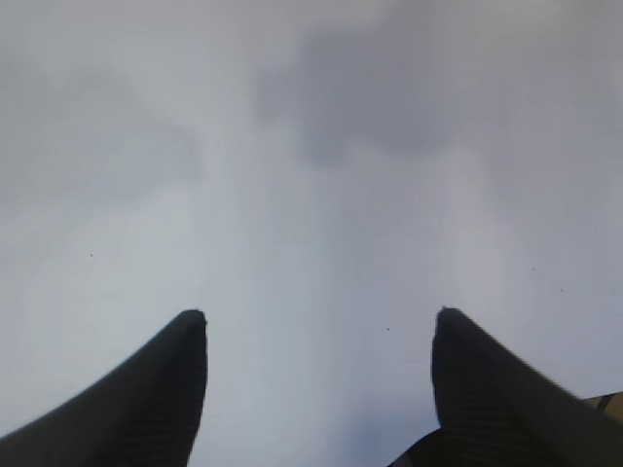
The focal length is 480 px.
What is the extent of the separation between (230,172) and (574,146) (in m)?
0.19

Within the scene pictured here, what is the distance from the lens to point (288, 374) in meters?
0.27

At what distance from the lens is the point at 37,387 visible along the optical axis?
9.81 inches

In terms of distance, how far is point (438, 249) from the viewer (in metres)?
0.27

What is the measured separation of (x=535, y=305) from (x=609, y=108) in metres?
0.12

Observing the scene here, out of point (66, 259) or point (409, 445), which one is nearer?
point (66, 259)

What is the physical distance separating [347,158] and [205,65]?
3.38 inches

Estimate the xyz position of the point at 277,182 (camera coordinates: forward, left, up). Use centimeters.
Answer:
(25.3, 1.8, 1.9)

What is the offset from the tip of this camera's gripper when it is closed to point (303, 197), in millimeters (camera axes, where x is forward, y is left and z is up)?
(135, 7, 43)

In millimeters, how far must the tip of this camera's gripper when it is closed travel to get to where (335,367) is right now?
156

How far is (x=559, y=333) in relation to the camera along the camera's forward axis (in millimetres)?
283

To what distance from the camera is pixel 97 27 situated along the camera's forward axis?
0.764 feet

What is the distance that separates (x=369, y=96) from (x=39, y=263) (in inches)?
7.45

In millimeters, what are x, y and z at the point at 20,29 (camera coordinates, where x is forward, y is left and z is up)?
(229, 138, 89)

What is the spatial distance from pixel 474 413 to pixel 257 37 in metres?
0.21

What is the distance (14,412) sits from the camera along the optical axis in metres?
0.25

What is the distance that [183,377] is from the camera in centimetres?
10.0

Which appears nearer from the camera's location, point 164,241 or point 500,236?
point 164,241

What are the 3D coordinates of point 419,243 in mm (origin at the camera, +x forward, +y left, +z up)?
(266, -60, -14)

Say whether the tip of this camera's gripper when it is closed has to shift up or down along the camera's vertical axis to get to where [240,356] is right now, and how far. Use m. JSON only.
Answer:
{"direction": "down", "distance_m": 0.044}

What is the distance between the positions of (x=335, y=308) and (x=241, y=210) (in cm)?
7.5

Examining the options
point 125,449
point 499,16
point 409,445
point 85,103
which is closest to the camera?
point 125,449

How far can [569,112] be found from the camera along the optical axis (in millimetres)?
269

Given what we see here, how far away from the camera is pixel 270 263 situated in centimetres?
25.7

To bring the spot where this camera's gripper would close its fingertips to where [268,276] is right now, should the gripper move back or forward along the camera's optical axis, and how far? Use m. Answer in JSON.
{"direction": "forward", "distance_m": 0.137}

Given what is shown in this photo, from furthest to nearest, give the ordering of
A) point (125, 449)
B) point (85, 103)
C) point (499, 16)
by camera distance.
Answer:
point (499, 16) → point (85, 103) → point (125, 449)
